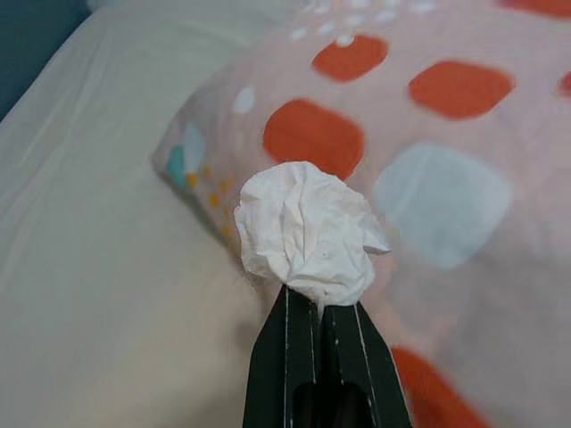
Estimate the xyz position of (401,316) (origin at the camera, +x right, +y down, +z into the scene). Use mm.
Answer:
(47, 43, 150)

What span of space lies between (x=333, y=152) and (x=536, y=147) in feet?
0.301

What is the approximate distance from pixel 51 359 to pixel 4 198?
27.9 cm

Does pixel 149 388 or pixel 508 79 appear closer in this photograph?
pixel 508 79

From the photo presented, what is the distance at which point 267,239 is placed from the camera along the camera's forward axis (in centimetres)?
9.9

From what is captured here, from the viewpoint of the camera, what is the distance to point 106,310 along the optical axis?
326 mm

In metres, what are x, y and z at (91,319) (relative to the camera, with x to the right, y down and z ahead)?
(-0.177, 0.095, 0.324)

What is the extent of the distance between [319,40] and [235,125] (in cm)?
8.3

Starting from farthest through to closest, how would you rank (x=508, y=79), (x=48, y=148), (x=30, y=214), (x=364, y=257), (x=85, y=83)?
1. (x=85, y=83)
2. (x=48, y=148)
3. (x=30, y=214)
4. (x=508, y=79)
5. (x=364, y=257)

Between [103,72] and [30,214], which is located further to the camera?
[103,72]

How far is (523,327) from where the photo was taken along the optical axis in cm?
12.4

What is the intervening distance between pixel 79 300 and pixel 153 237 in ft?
0.288

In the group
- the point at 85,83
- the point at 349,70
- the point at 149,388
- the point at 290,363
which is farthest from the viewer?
the point at 85,83

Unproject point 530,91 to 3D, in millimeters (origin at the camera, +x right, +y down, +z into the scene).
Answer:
(109, -55, 163)

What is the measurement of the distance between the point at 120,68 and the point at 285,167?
63.3 cm

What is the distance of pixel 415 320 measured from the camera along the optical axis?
0.146 meters

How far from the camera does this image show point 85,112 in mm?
560

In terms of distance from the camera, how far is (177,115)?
361 mm

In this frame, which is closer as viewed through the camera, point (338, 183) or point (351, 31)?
point (338, 183)

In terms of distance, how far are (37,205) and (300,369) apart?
0.495m

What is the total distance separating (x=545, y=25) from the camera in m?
0.188

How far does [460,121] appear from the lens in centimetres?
16.8

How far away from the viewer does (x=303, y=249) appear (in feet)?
0.307
